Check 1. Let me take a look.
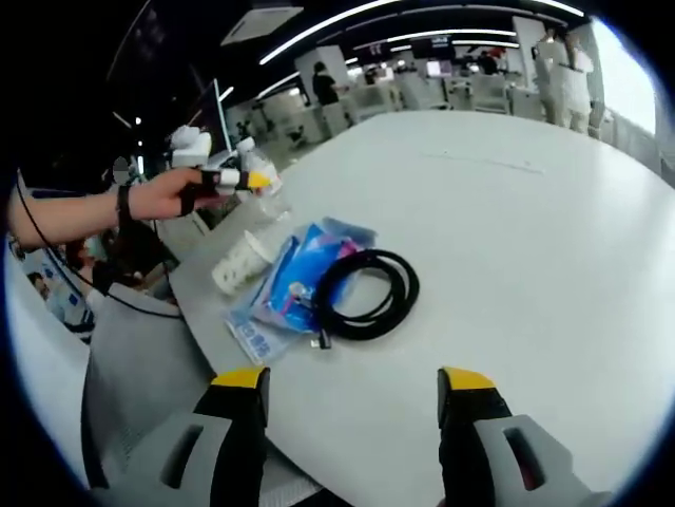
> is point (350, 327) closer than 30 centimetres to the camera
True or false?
true
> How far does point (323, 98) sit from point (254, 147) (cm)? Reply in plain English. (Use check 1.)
I'd say 333.8 centimetres.
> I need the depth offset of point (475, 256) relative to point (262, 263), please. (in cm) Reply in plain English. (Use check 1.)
Around -6.4 centimetres, I think.
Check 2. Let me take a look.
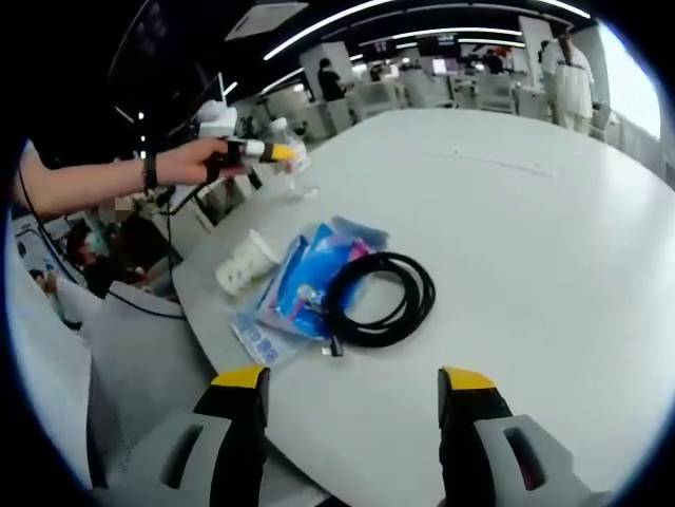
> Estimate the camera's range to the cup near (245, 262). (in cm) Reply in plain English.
Roughly 27.3 centimetres from the viewpoint.
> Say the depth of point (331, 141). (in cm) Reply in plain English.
About 75.6 centimetres.
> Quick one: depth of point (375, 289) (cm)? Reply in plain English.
It's roughly 24.2 centimetres from the lens.
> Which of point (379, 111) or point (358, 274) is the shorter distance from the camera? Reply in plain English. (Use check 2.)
Point (358, 274) is nearer the lens.
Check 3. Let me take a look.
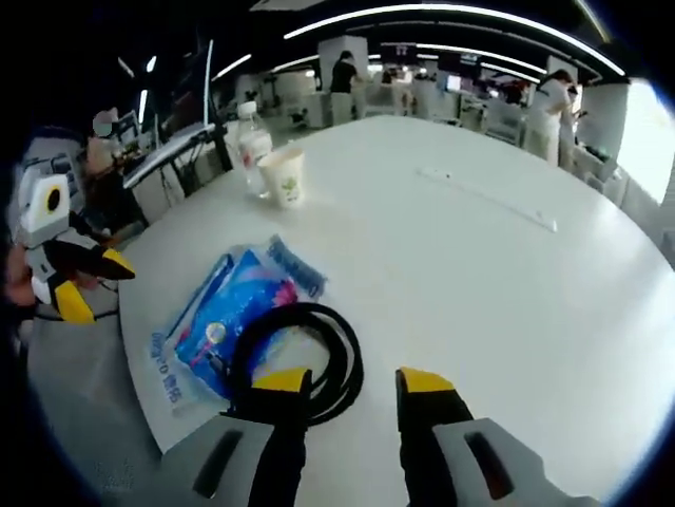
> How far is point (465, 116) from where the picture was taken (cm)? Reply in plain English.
Roughly 232.4 centimetres from the viewpoint.
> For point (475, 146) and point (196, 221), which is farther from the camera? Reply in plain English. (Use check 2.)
I'd go with point (196, 221).
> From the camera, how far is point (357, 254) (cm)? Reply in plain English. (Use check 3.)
Approximately 25.6 centimetres.
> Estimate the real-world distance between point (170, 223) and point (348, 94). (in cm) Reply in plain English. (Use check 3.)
Best guess: 328.5 centimetres.
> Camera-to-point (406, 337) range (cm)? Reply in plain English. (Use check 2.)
It's about 19.4 centimetres away.
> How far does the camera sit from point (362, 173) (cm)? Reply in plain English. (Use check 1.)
Depth: 46.7 centimetres.
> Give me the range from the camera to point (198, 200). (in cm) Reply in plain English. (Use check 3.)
Looks like 42.2 centimetres.
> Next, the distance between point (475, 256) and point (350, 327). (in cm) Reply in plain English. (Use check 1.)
roughly 16.3 centimetres
